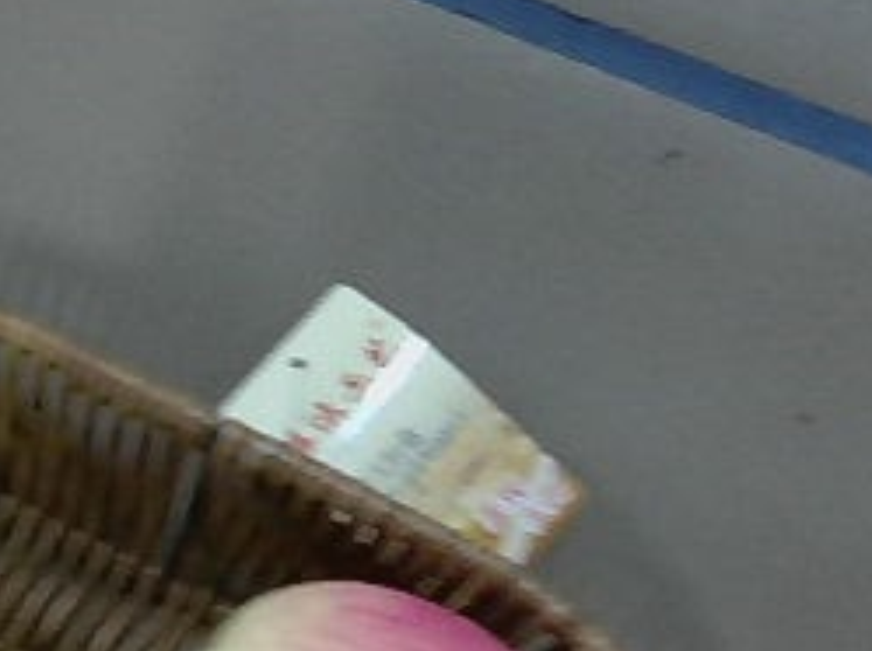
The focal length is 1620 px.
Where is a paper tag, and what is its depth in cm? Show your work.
Location: (351, 390)
Opposite edges: (280, 347), (580, 499)
Span in the image = sqrt((580 - 280)**2 + (499 - 347)**2) = 336 px
True span ~ 7.3 cm
Depth = focal length * true span / span in the image = 1620 * 7.3 / 336 = 35.2 cm
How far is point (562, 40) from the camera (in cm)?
36.1
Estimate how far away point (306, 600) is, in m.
0.297
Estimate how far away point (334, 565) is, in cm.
32.5
